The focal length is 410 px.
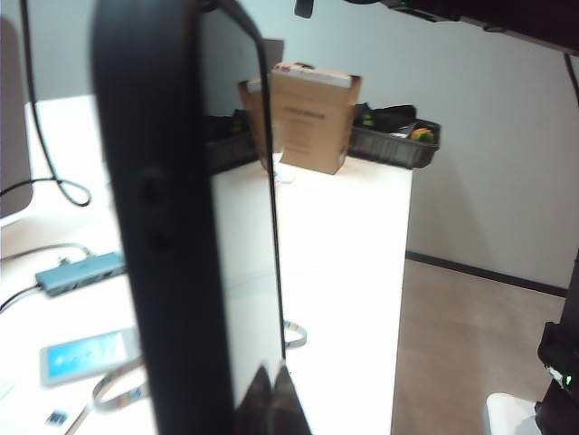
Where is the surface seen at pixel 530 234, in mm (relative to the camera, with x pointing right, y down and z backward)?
(1199, 81, -2123)

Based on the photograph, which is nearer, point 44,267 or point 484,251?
point 44,267

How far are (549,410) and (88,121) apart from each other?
1.52 m

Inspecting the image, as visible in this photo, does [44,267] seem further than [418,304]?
No

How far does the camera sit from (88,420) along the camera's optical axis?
42.3 cm

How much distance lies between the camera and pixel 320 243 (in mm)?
858

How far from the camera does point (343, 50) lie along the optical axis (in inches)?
81.68

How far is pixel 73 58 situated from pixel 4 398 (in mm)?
2613

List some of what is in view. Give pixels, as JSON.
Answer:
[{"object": "black phone", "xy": [167, 227]}]

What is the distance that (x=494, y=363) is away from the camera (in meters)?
1.67

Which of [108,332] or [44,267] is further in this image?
[44,267]

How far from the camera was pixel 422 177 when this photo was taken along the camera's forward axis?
2195 millimetres

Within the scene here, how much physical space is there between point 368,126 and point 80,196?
3.436 feet

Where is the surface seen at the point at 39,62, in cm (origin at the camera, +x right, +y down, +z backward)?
(-160.8, -97.5, -256.7)

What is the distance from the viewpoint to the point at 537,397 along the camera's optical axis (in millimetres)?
1538

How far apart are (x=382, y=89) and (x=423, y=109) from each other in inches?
9.11

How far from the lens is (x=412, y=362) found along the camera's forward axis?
161.1 centimetres

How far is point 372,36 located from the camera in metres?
2.01
